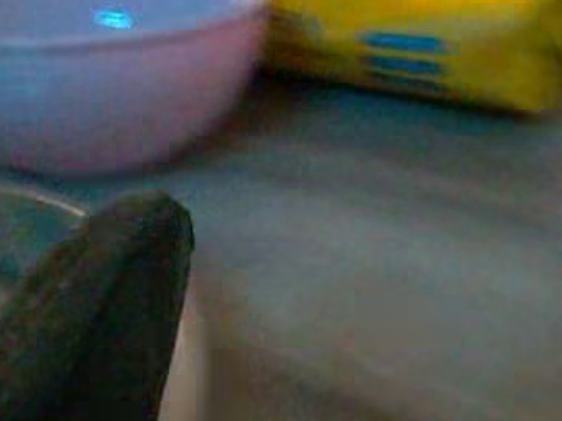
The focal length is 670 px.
Depth of the point at 183,78 from the viewer (inches)?
8.6 in
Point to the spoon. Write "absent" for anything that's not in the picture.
absent
Camera distance of the yellow packet near 403,0 (inches)? Write "absent" for anything that's not in the picture.
10.7 in
